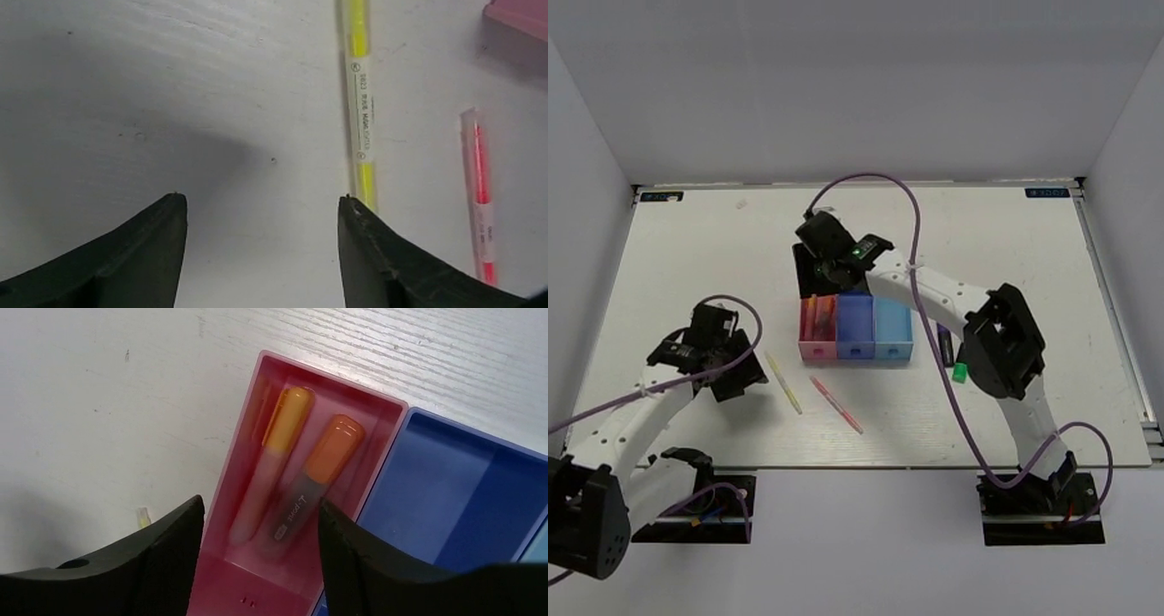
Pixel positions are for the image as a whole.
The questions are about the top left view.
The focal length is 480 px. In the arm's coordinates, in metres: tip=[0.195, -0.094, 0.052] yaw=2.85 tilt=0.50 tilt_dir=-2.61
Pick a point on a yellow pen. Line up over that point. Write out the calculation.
Yellow pen: pixel (356, 62)
Where the gripper would land: (225, 142)
Error right in the image ≈ 0.052 m
Error up in the image ≈ 0.027 m
Image right, in the arm's axes = (cos(yaw), sin(yaw)) = (cos(2.85), sin(2.85)) = (-0.958, 0.287)
Image up, in the arm's axes = (-sin(yaw), cos(yaw)) = (-0.287, -0.958)
Move = error right · image right + error up · image up = 0.052 · (-0.958, 0.287) + 0.027 · (-0.287, -0.958) = (-0.058, -0.011) m
New position = tip + move = (0.195, -0.094) + (-0.058, -0.011) = (0.137, -0.105) m
Distance to move = √((-0.058)² + (-0.011)²) = 0.059 m
Lined up to begin with (within 0.02 m)? 0.059 ≥ 0.02, so no
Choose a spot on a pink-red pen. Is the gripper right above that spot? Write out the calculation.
Pink-red pen: pixel (480, 209)
Where the gripper would land: (225, 142)
Error right in the image ≈ 0.134 m
Error up in the image ≈ -0.064 m
Image right, in the arm's axes = (cos(yaw), sin(yaw)) = (cos(2.85), sin(2.85)) = (-0.958, 0.287)
Image up, in the arm's axes = (-sin(yaw), cos(yaw)) = (-0.287, -0.958)
Move = error right · image right + error up · image up = 0.134 · (-0.958, 0.287) + (-0.064) · (-0.287, -0.958) = (-0.110, 0.100) m
New position = tip + move = (0.195, -0.094) + (-0.110, 0.100) = (0.085, 0.006) m
Distance to move = √((-0.110)² + 0.100²) = 0.149 m
Lined up (within 0.02 m)? 0.149 ≥ 0.02, so no
